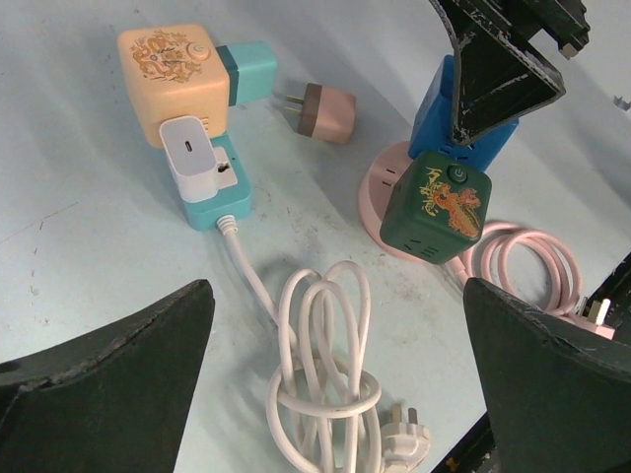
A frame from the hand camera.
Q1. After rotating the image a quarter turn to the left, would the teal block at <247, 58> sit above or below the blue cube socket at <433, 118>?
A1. below

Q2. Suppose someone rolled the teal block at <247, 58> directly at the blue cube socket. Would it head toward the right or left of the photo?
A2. right

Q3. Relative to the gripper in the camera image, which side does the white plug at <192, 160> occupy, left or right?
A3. left

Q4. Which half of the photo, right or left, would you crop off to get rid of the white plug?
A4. left

